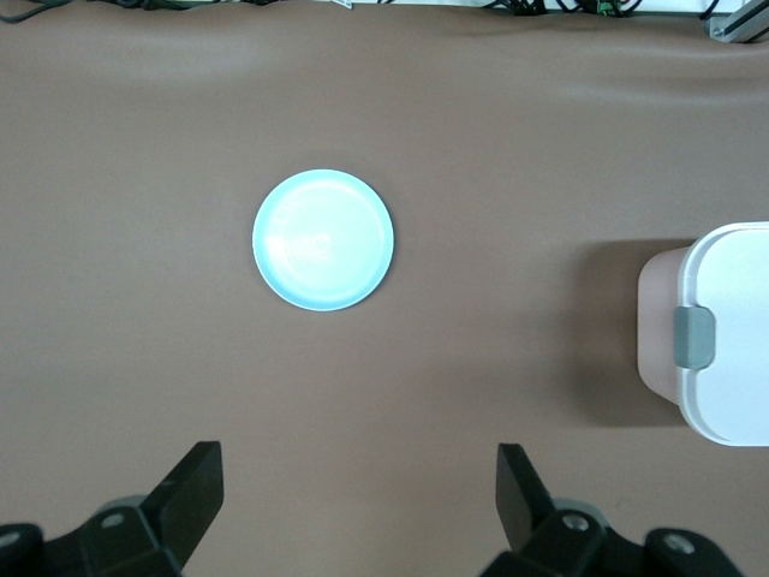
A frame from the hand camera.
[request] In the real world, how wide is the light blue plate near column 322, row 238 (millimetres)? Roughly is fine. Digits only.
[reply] 187
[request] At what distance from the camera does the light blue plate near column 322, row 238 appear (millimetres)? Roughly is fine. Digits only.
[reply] 625
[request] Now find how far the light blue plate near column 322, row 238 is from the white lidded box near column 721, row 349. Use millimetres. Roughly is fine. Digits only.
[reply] 479
